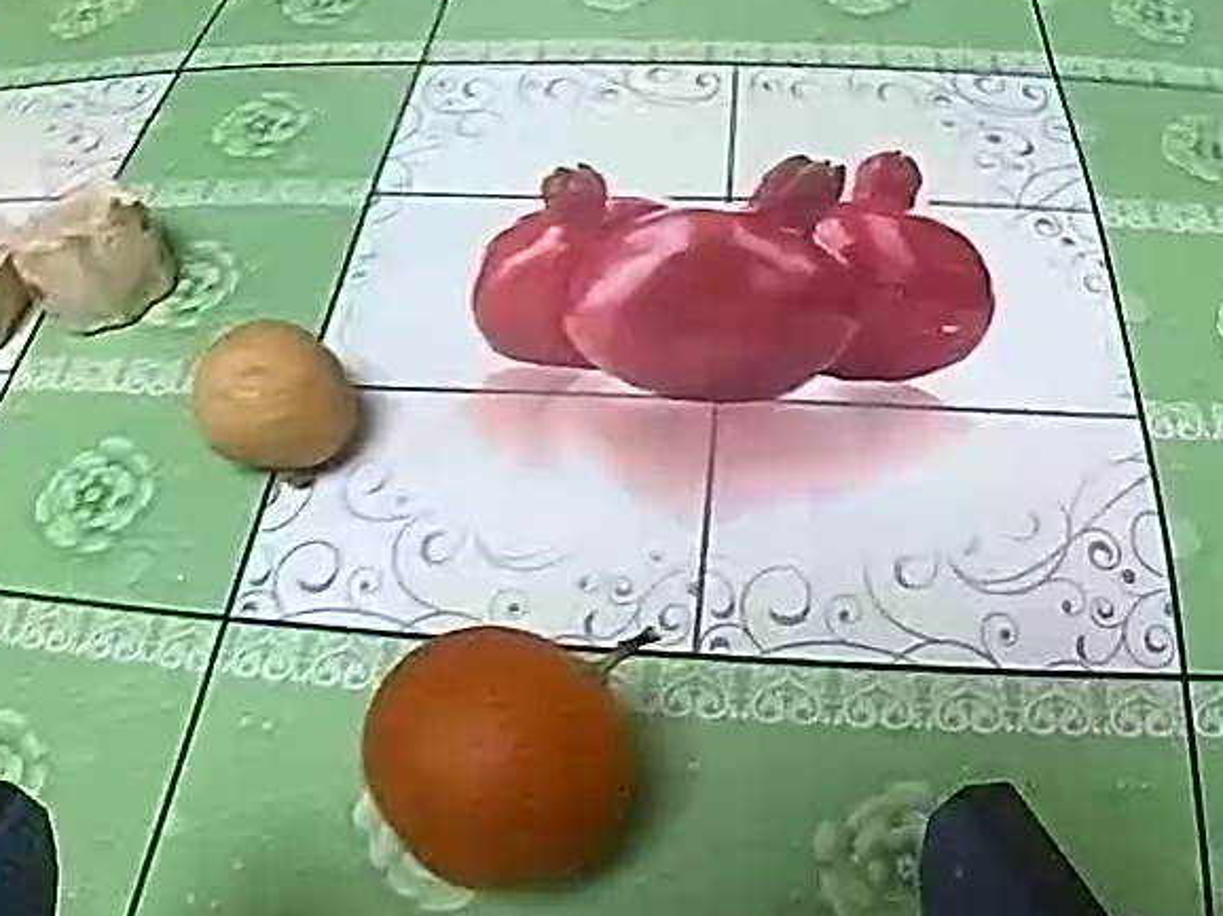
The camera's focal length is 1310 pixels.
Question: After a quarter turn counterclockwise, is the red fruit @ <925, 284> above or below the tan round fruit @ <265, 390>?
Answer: above

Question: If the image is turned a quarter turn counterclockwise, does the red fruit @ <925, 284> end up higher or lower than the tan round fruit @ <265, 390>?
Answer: higher

